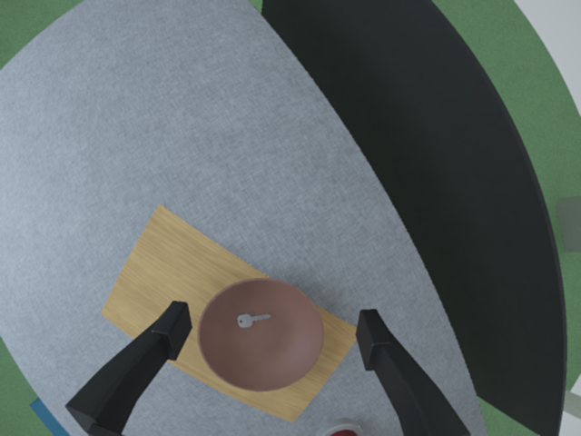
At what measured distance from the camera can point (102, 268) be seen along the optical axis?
353 mm

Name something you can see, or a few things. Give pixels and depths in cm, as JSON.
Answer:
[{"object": "key", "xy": [250, 319], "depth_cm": 37.7}, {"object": "bowl", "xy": [262, 342], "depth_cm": 38.2}]

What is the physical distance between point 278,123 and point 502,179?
0.432m

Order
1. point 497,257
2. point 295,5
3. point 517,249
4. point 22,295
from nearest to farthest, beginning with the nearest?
point 22,295 → point 517,249 → point 497,257 → point 295,5

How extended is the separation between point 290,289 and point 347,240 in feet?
0.395

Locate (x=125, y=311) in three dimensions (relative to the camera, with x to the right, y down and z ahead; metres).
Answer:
(-0.259, 0.146, 0.355)

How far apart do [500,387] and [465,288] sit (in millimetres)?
536

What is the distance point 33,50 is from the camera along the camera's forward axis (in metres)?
0.327

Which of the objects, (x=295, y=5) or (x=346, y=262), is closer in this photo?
(x=346, y=262)

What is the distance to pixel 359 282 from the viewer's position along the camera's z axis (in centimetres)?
41.5

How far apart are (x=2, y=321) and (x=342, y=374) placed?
0.698 m

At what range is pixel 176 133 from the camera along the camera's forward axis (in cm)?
38.0

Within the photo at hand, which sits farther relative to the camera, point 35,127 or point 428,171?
point 428,171

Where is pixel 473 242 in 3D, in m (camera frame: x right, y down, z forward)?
(0.464, 0.063, 0.579)

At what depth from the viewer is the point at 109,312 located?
34.9 cm

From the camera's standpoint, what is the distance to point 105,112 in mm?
361

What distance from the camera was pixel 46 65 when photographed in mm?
336

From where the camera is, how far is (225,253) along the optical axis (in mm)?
383
